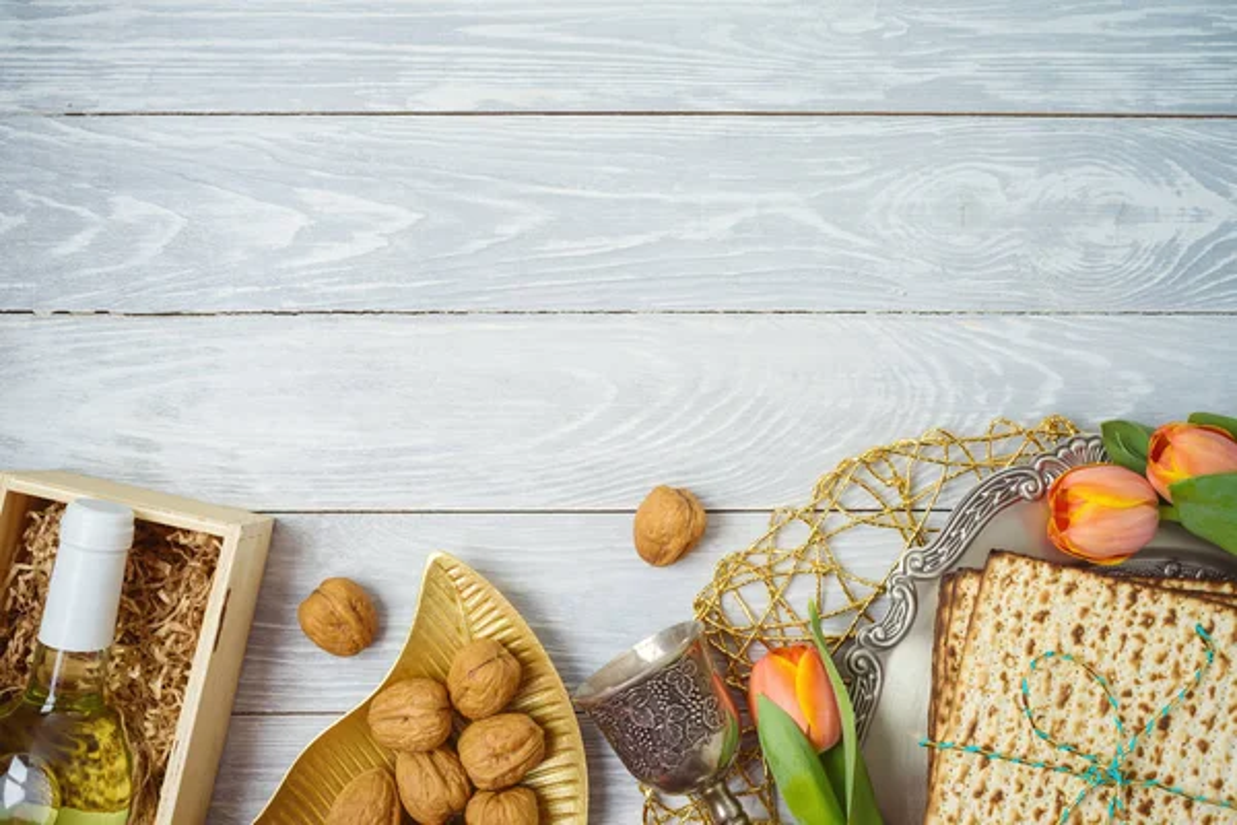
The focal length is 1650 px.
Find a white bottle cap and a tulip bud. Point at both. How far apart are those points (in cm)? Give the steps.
White bottle cap: at (87, 576), depth ≈ 72.5 cm
Tulip bud: at (1101, 512), depth ≈ 77.3 cm
Gap across the image ≈ 45.9 cm
Depth gap = 77.3 - 72.5 = 4.8 cm
Distance = √(gap across the image² + depth gap²) = √(45.9² + 4.8²) = 46.2 cm
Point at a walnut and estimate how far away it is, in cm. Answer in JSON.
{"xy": [502, 749], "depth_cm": 79.1}
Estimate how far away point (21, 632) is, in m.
0.819
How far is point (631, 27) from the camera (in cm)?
87.6
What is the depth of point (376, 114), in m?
0.873
